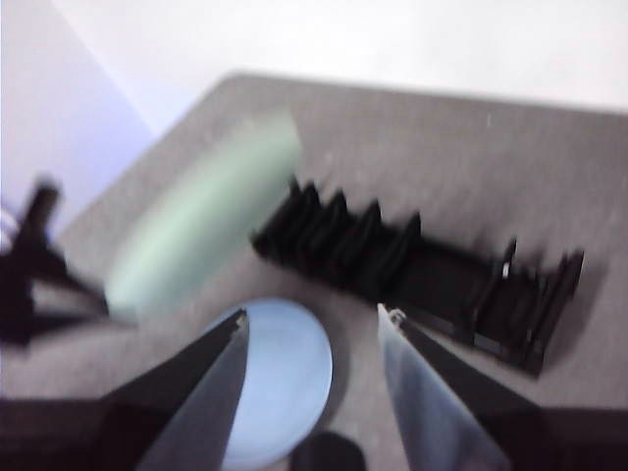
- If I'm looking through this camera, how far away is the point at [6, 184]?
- 126.8 cm.
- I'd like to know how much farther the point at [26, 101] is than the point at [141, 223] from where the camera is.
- 43.9 cm.
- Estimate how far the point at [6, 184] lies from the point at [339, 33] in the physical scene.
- 106.5 cm.
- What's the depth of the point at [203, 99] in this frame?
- 102.0 cm.
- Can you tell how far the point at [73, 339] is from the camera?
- 68.5 cm.
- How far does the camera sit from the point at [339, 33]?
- 80.4 cm.
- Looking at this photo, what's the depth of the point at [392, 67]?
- 79.2 cm.
